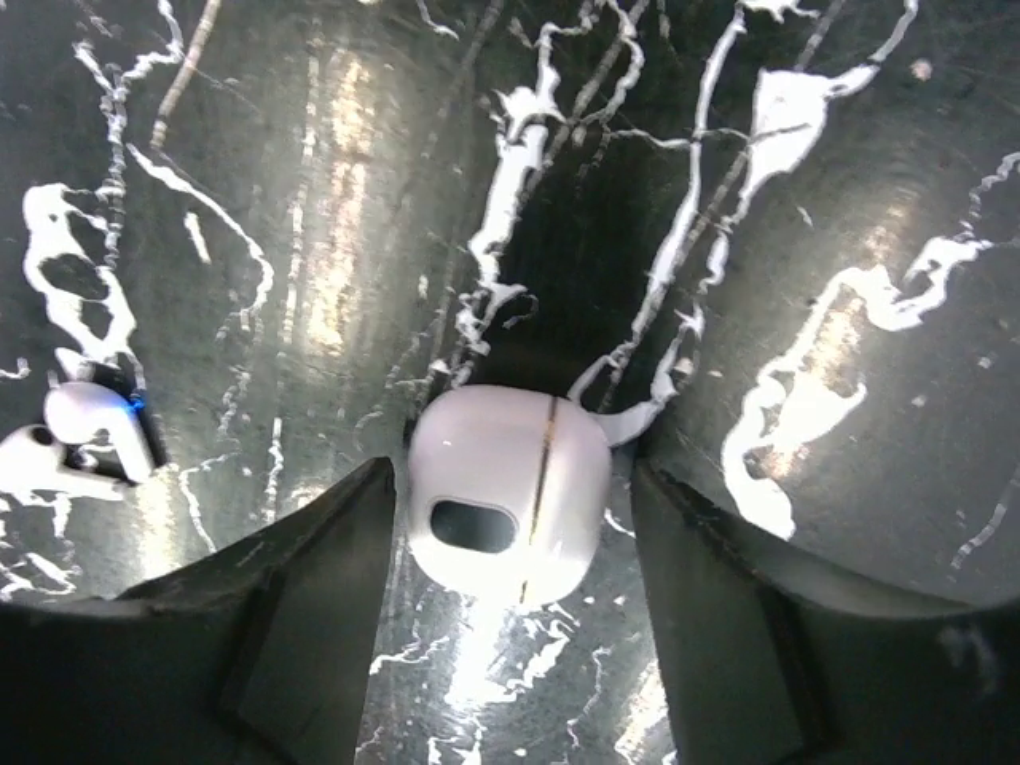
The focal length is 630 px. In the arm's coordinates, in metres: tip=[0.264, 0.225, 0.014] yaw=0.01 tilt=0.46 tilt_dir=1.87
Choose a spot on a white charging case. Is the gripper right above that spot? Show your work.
White charging case: at (512, 466)
Spot straight below the gripper: (508, 470)
Offset right in the image: about 0.003 m
Offset up in the image: about 0.012 m
Image right, in the arm's axes = (cos(yaw), sin(yaw)) = (cos(0.01), sin(0.01)) = (1.000, 0.010)
Image up, in the arm's axes = (-sin(yaw), cos(yaw)) = (-0.010, 1.000)
Move = offset right * image right + offset up * image up = 0.003 * (1.000, 0.010) + 0.012 * (-0.010, 1.000) = (0.003, 0.012) m
New position = tip + move = (0.264, 0.225) + (0.003, 0.012) = (0.267, 0.237) m
Distance to move = sqrt(0.003^2 + 0.012^2) = 0.012 m
Lined up (within 0.02 m)? 0.012 < 0.02, so yes
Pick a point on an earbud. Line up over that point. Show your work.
Earbud: at (80, 410)
Spot straight below the gripper: (508, 470)
Offset right in the image: about -0.108 m
Offset up in the image: about 0.012 m
Image right, in the arm's axes = (cos(yaw), sin(yaw)) = (cos(0.01), sin(0.01)) = (1.000, 0.010)
Image up, in the arm's axes = (-sin(yaw), cos(yaw)) = (-0.010, 1.000)
Move = offset right * image right + offset up * image up = -0.108 * (1.000, 0.010) + 0.012 * (-0.010, 1.000) = (-0.108, 0.011) m
New position = tip + move = (0.264, 0.225) + (-0.108, 0.011) = (0.156, 0.236) m
Distance to move = sqrt((-0.108)^2 + 0.011^2) = 0.109 m
Lined up already (within 0.02 m)? 0.109 >= 0.02, so no
